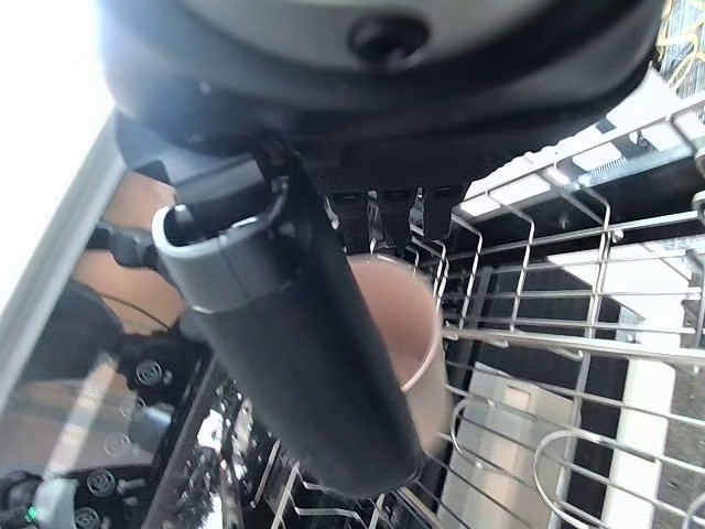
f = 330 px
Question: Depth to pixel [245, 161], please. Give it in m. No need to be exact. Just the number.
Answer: 0.05

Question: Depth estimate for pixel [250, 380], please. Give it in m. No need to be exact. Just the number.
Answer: 0.07

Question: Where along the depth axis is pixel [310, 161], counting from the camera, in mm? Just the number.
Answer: 64

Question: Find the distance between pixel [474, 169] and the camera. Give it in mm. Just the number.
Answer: 70

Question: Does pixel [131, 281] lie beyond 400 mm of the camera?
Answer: no

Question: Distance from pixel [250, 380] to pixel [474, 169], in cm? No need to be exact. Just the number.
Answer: 6

